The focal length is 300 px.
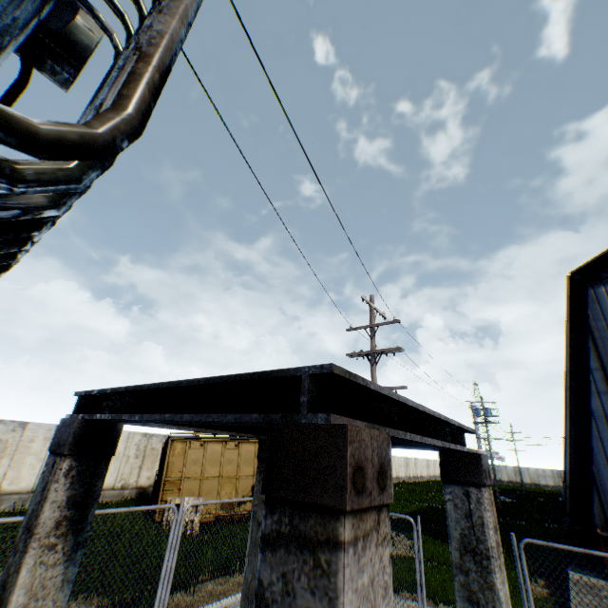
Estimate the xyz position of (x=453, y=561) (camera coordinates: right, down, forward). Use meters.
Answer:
(1.13, 1.94, 2.29)

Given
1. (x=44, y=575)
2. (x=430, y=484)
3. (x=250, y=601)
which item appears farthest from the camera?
(x=430, y=484)

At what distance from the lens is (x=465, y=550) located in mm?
2271

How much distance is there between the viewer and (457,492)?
7.99ft

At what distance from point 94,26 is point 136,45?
2.74 metres

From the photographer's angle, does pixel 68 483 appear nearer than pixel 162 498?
Yes

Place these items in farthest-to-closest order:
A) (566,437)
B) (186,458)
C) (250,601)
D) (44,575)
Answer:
(186,458), (566,437), (250,601), (44,575)

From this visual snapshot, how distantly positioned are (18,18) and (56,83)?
6.18 feet

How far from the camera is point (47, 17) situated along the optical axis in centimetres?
260

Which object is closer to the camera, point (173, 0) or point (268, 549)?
point (268, 549)

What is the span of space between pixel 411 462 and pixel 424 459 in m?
6.73

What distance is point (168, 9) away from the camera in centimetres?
117

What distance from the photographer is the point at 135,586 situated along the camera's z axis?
756cm

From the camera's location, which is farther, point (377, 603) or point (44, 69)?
point (44, 69)

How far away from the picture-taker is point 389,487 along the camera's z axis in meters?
1.06

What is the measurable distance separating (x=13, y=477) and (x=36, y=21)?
61.8 ft

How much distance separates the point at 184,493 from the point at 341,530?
16.1 metres

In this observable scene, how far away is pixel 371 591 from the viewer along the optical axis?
0.87m

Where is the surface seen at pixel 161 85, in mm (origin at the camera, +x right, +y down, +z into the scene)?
(-495, -764, 1061)

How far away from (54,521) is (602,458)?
1634 centimetres

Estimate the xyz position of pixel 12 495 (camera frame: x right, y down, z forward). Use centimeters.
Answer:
(-1301, 855, 1358)

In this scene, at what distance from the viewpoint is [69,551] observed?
6.44 ft

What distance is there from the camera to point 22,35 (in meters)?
2.14
